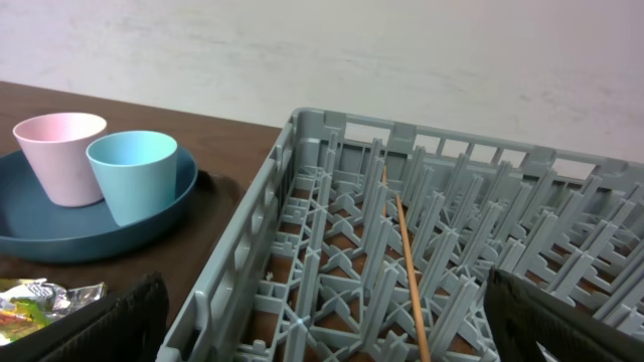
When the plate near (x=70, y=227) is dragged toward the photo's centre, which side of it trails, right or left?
Left.
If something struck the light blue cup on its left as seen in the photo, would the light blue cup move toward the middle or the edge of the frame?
The middle.
